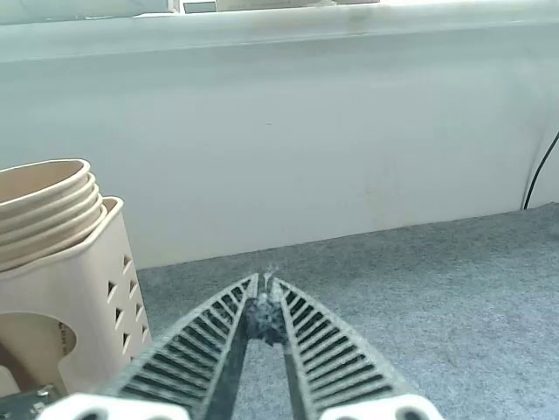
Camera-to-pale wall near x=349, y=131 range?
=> About 46.3 cm
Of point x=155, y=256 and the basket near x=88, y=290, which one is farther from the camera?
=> Point x=155, y=256
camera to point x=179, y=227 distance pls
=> About 46.8 cm
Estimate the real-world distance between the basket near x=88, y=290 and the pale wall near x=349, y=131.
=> About 35.0 cm
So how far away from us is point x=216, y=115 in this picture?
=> About 42.7 cm
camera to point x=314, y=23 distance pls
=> About 39.7 cm
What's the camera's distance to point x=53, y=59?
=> About 37.6 cm
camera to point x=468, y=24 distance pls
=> About 43.1 cm
